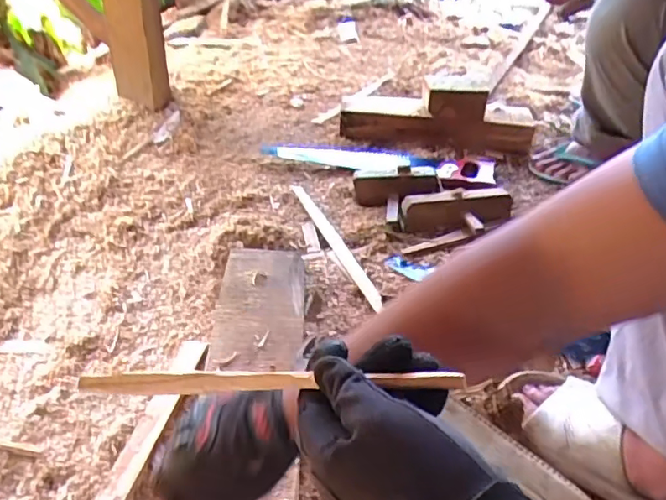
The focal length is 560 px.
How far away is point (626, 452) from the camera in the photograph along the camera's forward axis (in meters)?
0.576

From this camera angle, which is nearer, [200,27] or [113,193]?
[113,193]

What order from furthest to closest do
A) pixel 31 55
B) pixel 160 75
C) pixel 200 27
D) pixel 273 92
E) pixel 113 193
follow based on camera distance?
1. pixel 200 27
2. pixel 31 55
3. pixel 273 92
4. pixel 160 75
5. pixel 113 193

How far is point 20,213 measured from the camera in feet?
3.334

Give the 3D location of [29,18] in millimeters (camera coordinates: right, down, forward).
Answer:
(-927, -706, 1698)

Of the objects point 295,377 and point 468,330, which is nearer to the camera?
point 295,377

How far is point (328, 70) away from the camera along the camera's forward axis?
1522 millimetres

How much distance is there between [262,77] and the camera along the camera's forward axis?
1.464 metres

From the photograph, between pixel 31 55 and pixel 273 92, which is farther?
pixel 31 55

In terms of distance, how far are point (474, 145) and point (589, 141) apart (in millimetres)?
210

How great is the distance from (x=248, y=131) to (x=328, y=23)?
2.434 ft

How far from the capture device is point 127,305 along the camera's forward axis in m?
0.888

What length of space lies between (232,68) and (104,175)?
1.787 feet

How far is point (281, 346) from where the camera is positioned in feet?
2.351

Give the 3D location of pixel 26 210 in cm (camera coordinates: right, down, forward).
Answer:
(-56.4, -7.3, 102.2)

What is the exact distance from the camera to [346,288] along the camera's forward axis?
0.848m

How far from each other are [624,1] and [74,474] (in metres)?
0.925

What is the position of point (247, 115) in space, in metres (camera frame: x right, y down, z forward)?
(-0.204, -0.319, 1.318)

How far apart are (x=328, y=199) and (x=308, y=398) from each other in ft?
2.306

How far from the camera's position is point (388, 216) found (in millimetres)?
934

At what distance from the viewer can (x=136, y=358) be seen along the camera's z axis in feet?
2.632

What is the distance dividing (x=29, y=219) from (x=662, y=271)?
1.007 m

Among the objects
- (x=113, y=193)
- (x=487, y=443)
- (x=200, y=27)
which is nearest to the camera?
(x=487, y=443)
